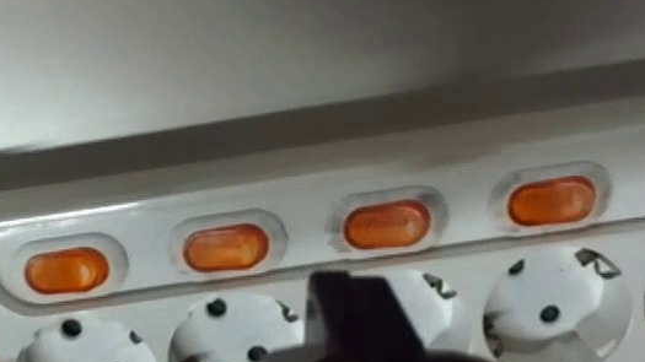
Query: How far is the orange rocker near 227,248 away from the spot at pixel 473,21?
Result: 3.7 inches.
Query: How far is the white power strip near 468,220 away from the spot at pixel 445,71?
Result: 1.9 inches.
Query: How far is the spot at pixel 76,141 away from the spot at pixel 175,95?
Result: 1.2 inches.
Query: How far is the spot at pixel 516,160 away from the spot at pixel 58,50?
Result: 5.0 inches.
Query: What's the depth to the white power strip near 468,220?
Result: 9.4 inches.
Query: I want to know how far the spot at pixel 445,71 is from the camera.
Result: 10.4 inches.
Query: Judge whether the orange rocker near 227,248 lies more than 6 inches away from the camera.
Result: Yes.
